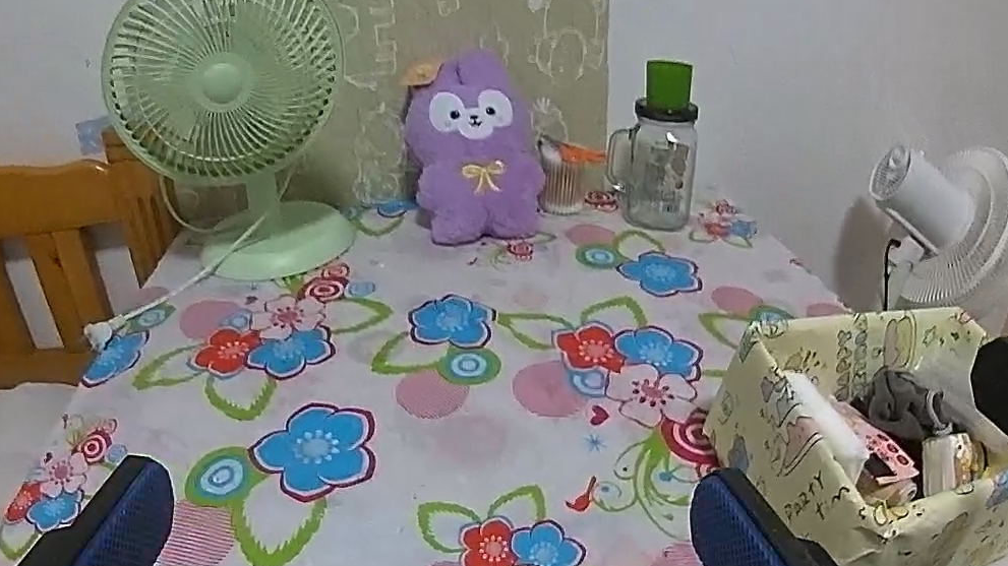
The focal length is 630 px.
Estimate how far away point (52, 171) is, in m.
0.691
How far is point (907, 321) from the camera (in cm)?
32.3
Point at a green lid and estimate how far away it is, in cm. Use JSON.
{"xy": [669, 85], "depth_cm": 61.1}
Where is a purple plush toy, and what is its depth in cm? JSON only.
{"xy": [475, 153], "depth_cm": 64.8}
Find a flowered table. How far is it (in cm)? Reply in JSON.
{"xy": [381, 489], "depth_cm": 37.1}
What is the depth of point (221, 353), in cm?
50.7
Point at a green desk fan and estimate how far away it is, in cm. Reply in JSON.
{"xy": [229, 103], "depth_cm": 49.5}
